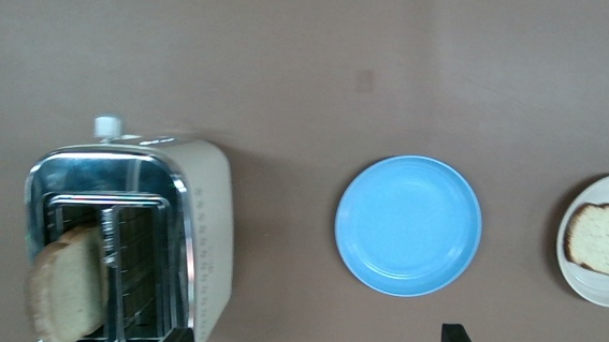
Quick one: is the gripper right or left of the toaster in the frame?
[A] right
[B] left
A
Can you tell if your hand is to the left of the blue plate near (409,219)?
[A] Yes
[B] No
A
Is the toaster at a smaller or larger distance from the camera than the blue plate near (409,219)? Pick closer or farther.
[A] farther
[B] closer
B
